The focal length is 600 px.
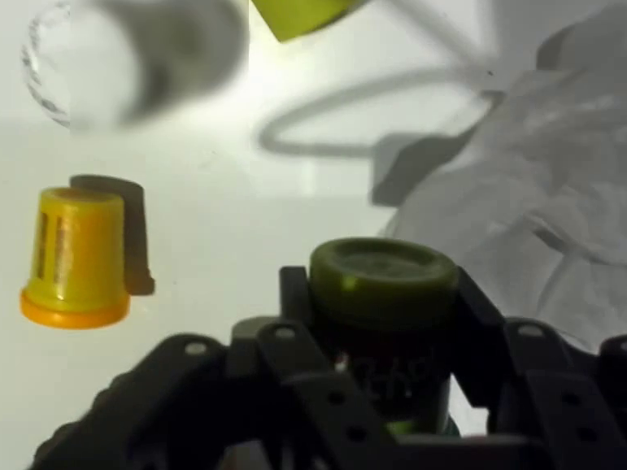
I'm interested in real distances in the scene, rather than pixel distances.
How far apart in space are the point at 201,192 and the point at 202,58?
0.06 metres

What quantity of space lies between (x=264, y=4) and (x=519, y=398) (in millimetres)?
166

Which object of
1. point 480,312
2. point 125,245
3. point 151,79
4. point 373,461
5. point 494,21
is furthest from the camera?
point 125,245

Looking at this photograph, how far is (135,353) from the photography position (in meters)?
0.32

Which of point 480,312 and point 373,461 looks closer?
point 373,461

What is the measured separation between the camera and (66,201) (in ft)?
0.84

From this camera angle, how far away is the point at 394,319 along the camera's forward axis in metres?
0.14

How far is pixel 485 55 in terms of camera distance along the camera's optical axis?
24.9cm

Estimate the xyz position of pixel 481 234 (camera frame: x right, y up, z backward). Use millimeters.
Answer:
(69, 0, -255)

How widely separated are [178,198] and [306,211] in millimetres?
62

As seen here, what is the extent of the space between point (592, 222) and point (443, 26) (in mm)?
101

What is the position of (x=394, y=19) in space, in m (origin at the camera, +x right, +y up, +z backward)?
(0.033, 0.089, -0.247)

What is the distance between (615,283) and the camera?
0.27 m

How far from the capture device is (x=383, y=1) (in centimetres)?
24.4

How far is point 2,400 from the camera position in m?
0.34

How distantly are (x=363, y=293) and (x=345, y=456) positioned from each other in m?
0.06

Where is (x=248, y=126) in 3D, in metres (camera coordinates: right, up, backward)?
(-0.030, 0.049, -0.268)

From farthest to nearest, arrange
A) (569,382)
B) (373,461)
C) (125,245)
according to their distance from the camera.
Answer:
1. (125,245)
2. (569,382)
3. (373,461)

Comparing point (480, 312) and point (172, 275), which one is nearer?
point (480, 312)

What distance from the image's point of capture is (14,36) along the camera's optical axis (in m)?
0.26

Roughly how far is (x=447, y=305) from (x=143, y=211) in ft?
0.60

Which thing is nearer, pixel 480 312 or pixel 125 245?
pixel 480 312

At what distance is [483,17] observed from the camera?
0.24m
